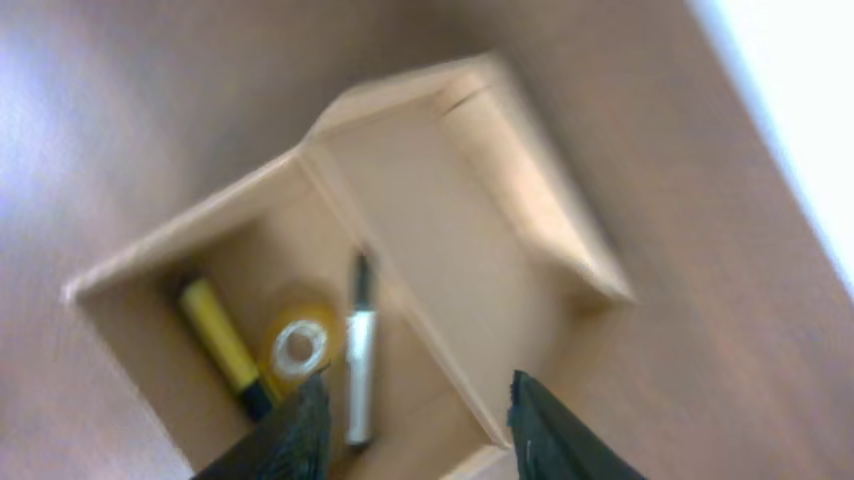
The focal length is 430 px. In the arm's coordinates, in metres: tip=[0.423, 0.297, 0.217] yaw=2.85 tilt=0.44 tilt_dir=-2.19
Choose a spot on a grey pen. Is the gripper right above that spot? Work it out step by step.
Grey pen: at (363, 318)
Where the gripper would land: (377, 282)
Error right in the image ≈ -0.010 m
Error up in the image ≈ -0.025 m
Image right, in the arm's axes = (cos(yaw), sin(yaw)) = (cos(2.85), sin(2.85)) = (-0.958, 0.287)
Image up, in the arm's axes = (-sin(yaw), cos(yaw)) = (-0.287, -0.958)
Move = error right · image right + error up · image up = -0.010 · (-0.958, 0.287) + (-0.025) · (-0.287, -0.958) = (0.017, 0.021) m
Target = tip + move = (0.423, 0.297) + (0.017, 0.021) = (0.440, 0.318) m
Length of the move = √(0.017² + 0.021²) = 0.027 m
Lined up (within 0.02 m)? 0.027 ≥ 0.02, so no
